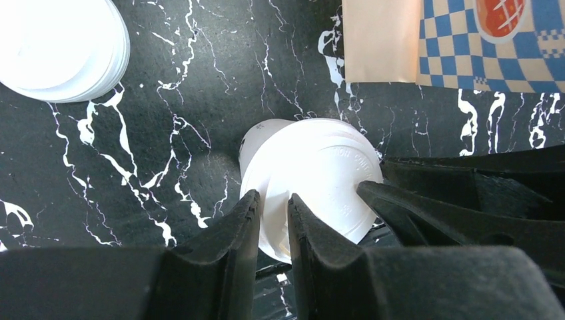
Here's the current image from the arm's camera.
[request] Estimate how far from the lens the checkered bag located at column 491, row 43 is. I need it in cm.
[reply] 14.0 centimeters
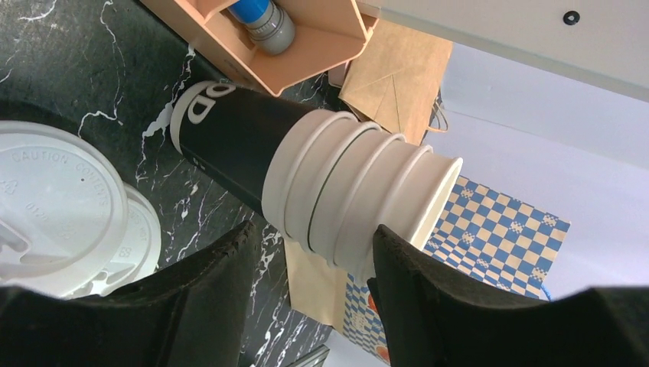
[request] Estimate how far from the lens the round white lid located at column 61, row 187 is. I need it in cm.
[reply] 15.8 centimeters
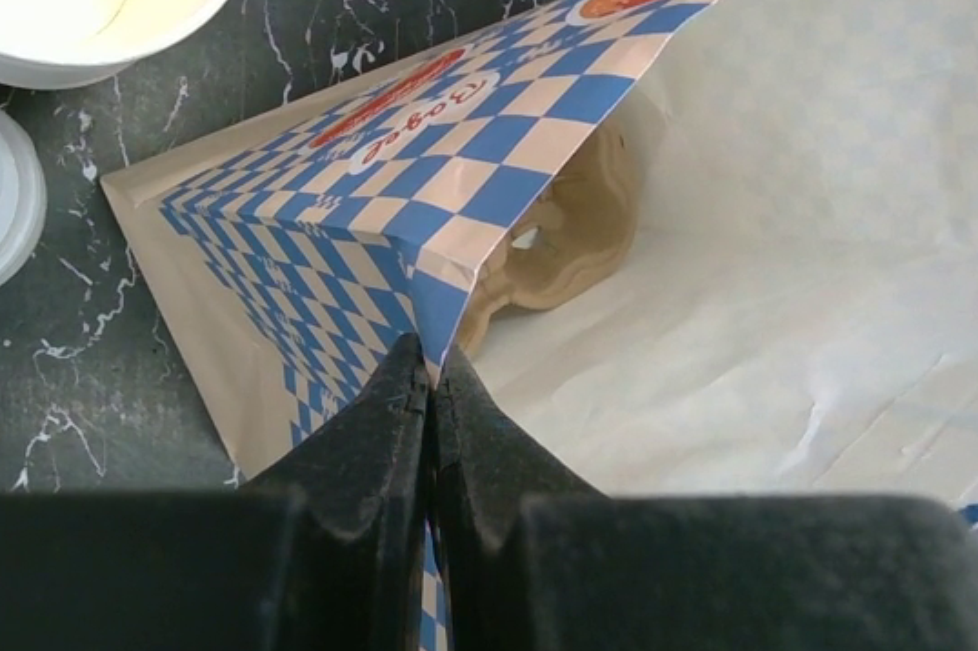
[request] Estimate how far from the lens the checkered paper bag located at column 891, row 290 is. I need it in cm.
[reply] 29.6 centimeters
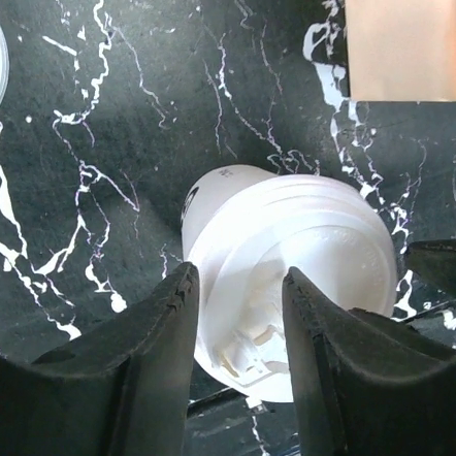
[request] Estimate how far from the lens the paper cup located at column 294, row 220 is. I need it in cm.
[reply] 14.9 centimeters
